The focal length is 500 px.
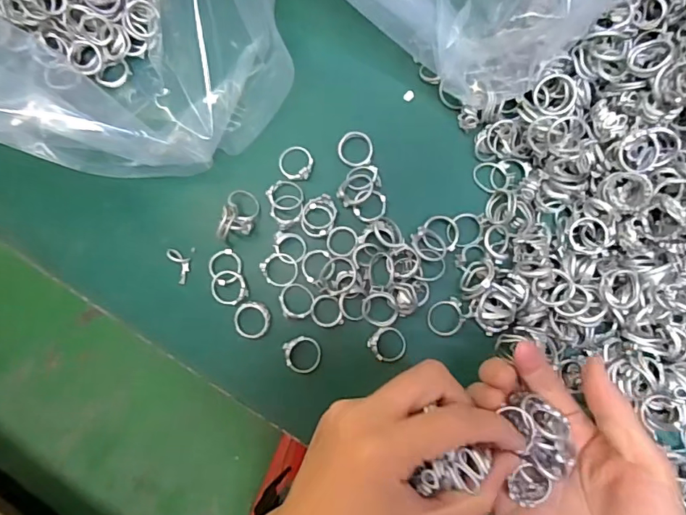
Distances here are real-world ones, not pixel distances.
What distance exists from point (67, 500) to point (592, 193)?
113.0cm

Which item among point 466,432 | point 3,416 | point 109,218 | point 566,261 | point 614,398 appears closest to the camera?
point 466,432

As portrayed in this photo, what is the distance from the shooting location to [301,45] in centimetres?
32.3

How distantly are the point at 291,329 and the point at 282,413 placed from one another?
0.05 m

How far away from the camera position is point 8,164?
1.034ft

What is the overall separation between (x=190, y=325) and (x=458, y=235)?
0.18 metres

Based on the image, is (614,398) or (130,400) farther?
(130,400)

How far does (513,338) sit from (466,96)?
0.14 m

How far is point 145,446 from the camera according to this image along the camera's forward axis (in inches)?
40.74

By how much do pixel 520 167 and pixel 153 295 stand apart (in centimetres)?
24.3

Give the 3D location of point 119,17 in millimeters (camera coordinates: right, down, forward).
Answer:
(-144, -154, 317)

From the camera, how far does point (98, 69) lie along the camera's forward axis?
32.5cm

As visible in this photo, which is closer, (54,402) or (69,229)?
(69,229)

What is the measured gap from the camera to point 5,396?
3.382ft

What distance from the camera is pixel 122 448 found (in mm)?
1034

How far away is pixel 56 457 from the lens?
3.343 feet

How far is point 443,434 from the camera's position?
0.20 meters

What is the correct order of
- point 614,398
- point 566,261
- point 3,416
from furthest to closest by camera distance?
1. point 3,416
2. point 566,261
3. point 614,398

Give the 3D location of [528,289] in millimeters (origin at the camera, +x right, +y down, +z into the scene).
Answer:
(104, 18, 285)

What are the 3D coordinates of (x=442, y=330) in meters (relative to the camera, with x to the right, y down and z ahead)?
(0.060, 0.044, 0.304)

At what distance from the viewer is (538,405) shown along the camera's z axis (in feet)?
0.84

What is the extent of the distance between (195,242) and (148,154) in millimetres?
62

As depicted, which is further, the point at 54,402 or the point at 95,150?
the point at 54,402
